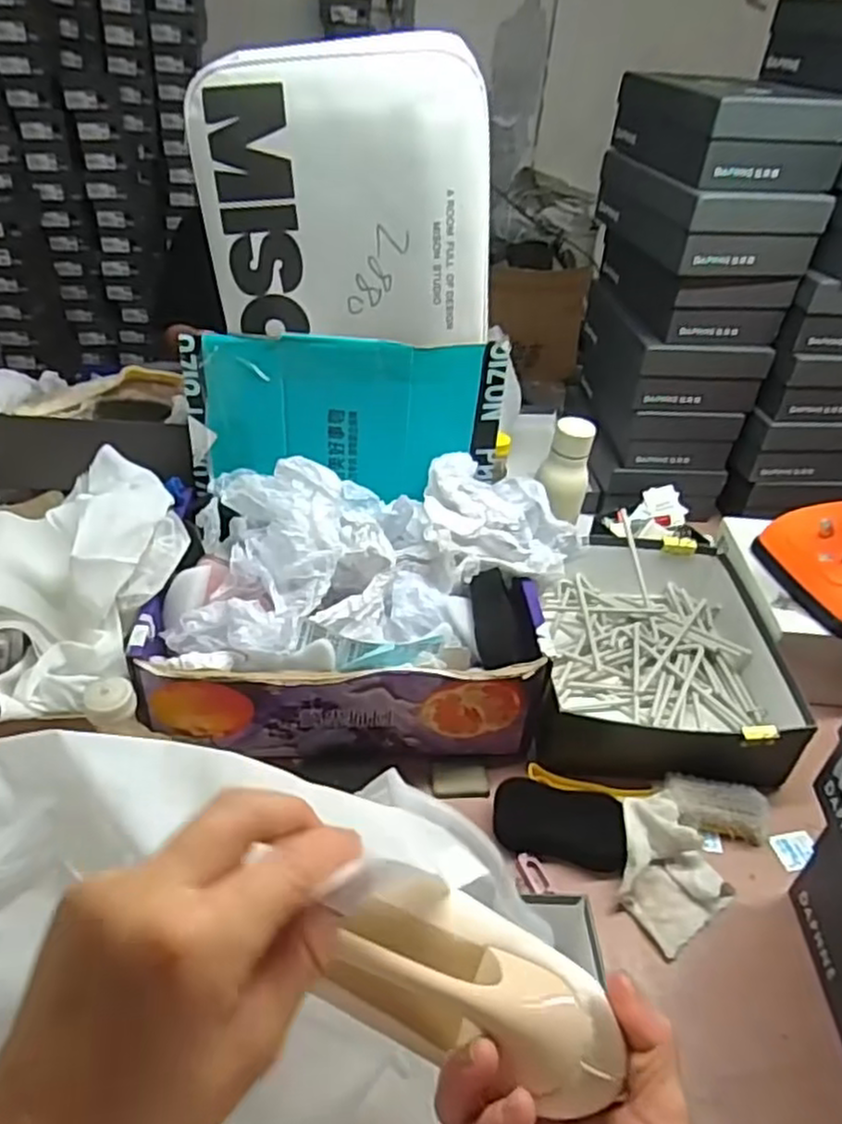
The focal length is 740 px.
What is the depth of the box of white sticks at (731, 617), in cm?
87.0
